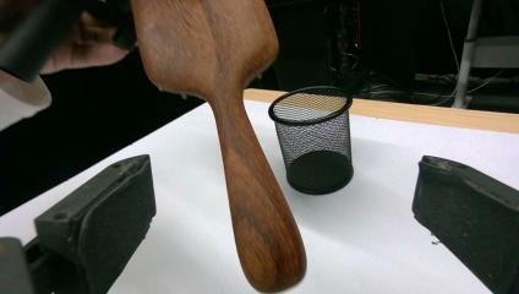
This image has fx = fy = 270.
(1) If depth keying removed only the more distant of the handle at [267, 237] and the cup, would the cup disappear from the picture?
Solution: yes
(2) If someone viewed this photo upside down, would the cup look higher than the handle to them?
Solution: no
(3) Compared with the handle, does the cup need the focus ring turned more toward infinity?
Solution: yes
